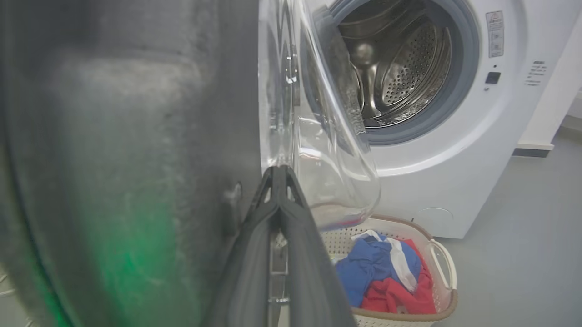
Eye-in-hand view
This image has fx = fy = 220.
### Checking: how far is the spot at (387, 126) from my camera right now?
54.3 cm.

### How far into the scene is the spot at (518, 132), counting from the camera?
Roughly 45.7 cm.

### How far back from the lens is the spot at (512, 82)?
The spot at (512, 82) sits about 41.8 cm away.

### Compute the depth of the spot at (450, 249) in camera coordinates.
Estimated at 64.2 cm.

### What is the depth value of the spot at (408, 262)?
Roughly 44.1 cm.

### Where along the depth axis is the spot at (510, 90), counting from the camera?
The camera is 42.4 cm from the spot at (510, 90).

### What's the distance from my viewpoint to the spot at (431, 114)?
49.7 cm, roughly.

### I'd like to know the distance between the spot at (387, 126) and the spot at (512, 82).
They're about 24.7 cm apart.

